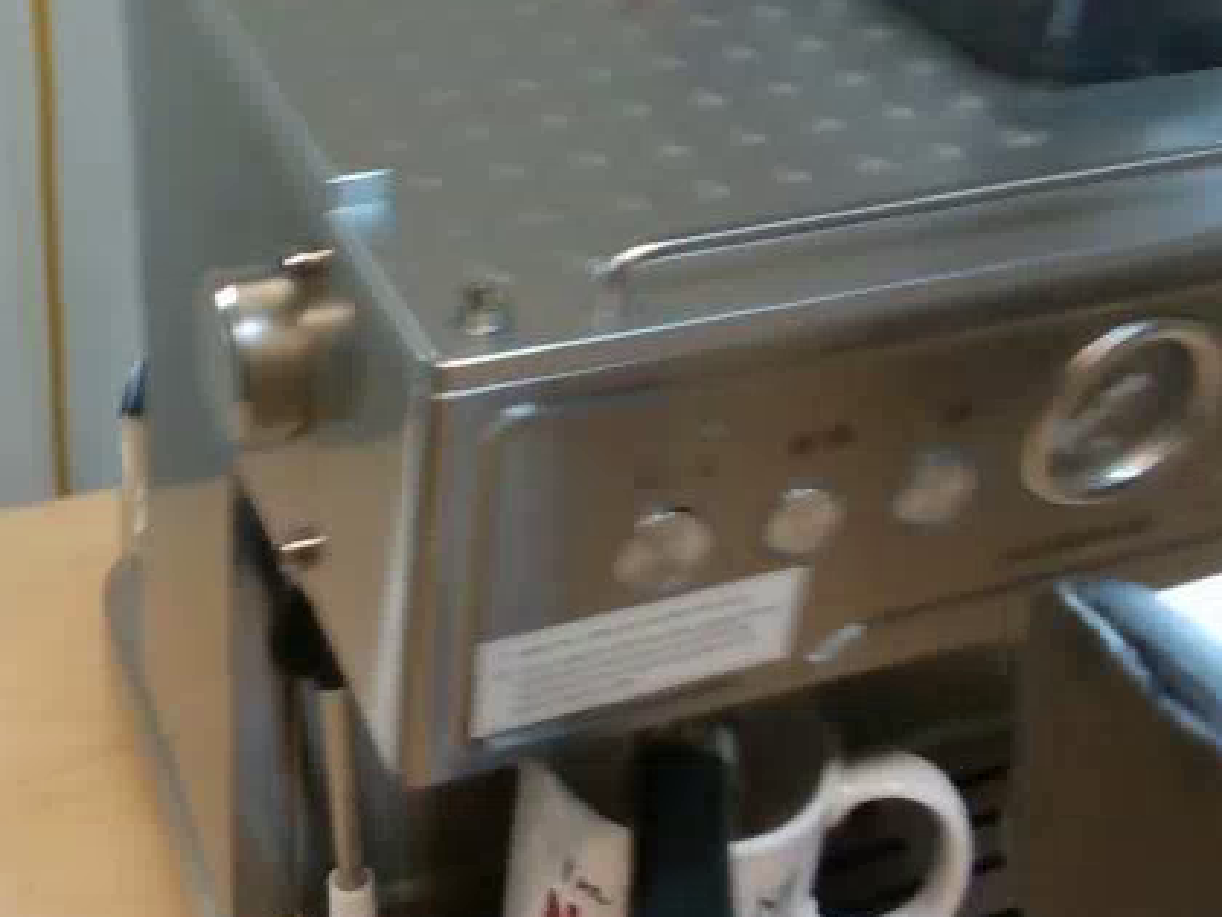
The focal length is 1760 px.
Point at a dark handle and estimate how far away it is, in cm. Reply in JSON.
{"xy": [676, 886], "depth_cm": 35.7}
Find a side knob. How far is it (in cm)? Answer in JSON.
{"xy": [280, 347], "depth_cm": 35.4}
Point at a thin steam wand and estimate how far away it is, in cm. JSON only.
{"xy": [338, 769], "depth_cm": 46.1}
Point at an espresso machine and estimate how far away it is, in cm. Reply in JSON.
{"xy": [635, 187], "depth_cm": 34.0}
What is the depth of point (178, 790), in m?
0.561
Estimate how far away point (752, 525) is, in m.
0.332
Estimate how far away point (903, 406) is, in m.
0.329
